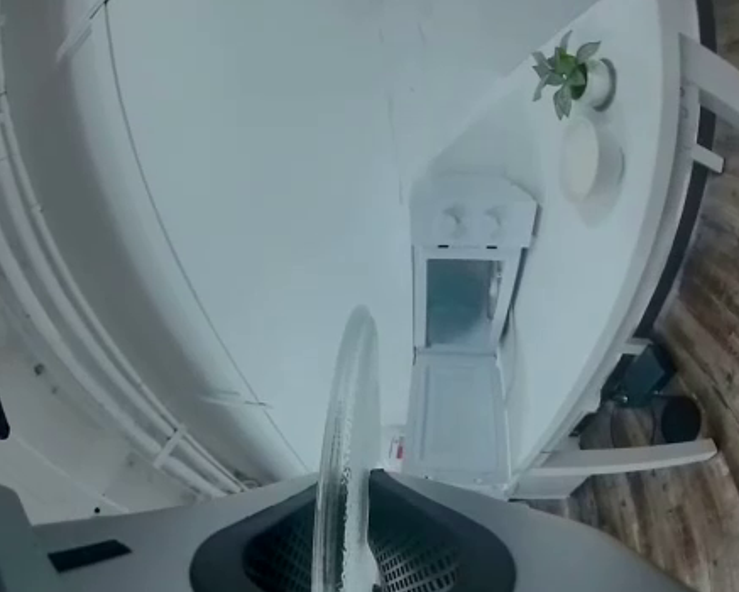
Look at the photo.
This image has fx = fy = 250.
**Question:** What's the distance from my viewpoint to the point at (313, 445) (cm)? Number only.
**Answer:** 189.5

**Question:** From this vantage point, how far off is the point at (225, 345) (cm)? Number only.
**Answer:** 141.8

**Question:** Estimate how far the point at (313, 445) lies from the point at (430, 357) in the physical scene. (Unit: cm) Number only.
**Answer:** 173.7

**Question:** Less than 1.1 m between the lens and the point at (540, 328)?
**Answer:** yes

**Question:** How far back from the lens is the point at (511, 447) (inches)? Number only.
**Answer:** 18.6

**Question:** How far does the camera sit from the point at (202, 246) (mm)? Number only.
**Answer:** 1072

